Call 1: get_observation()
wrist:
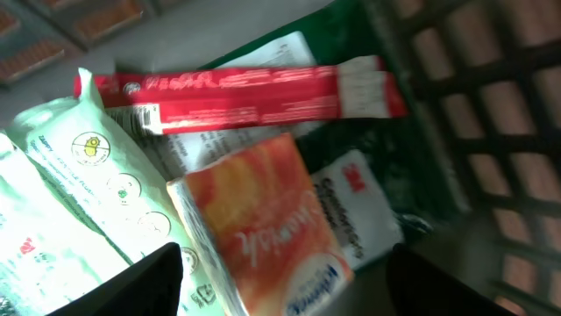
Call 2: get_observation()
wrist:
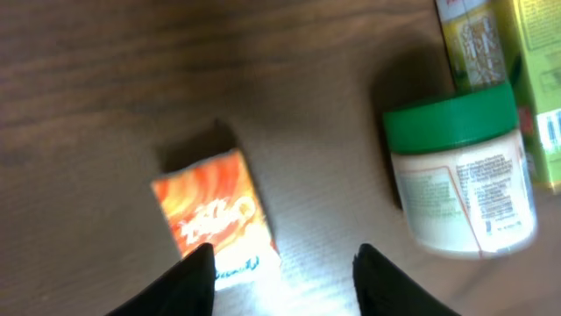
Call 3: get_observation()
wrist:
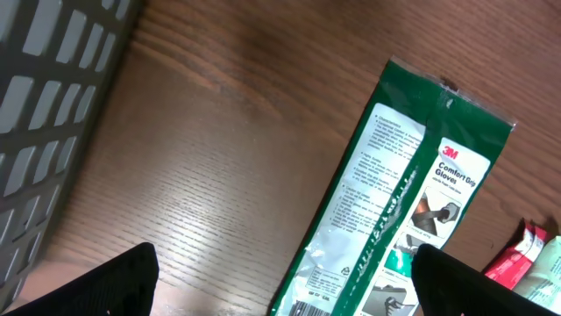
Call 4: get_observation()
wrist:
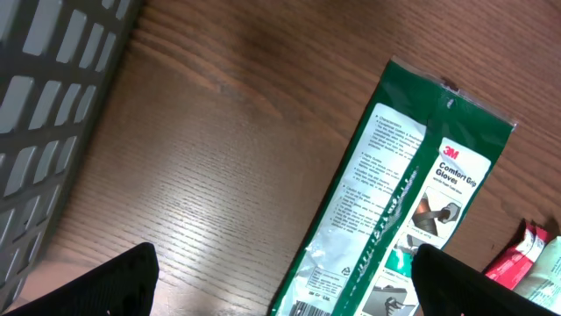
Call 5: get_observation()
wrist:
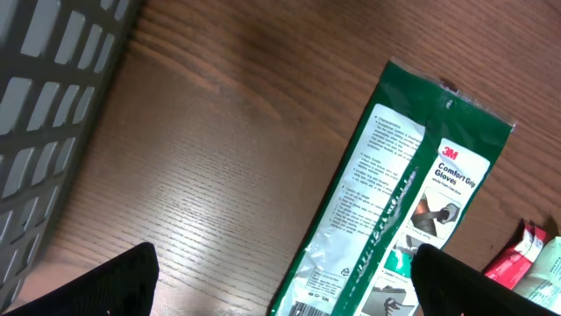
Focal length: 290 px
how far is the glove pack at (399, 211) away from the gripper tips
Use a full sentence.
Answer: The gap from the gripper tips to the glove pack at (399, 211) is around 19.6 centimeters.
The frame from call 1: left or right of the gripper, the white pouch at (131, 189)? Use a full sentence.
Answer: To grasp the white pouch at (131, 189), the jaws have to slide left.
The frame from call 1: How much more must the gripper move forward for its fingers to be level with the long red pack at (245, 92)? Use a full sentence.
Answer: Moving straight along its axis, the tool tip reaches the level of the long red pack at (245, 92) after 5.9 centimeters.
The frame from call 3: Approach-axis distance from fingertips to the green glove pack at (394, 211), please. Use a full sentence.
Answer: For the fingertips to be even with the green glove pack at (394, 211), the arm must advance 14.0 centimeters.
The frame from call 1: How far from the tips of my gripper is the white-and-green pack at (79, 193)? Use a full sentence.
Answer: Distance from the claw tips to the white-and-green pack at (79, 193) is estimated at 8.2 centimeters.
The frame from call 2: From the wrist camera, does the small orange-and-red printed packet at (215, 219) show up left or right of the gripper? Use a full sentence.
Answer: The side of the gripper that the small orange-and-red printed packet at (215, 219) is on is the left.
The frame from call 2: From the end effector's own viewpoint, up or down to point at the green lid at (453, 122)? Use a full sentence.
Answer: For pointing at the green lid at (453, 122), the required shift in the wrist image is up.
